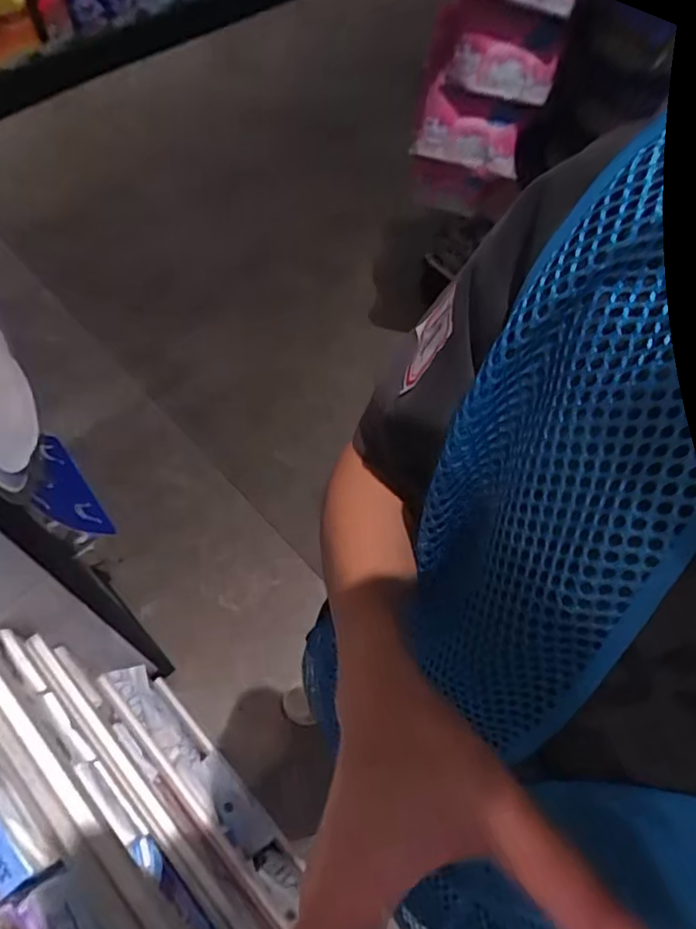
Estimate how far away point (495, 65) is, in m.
1.14
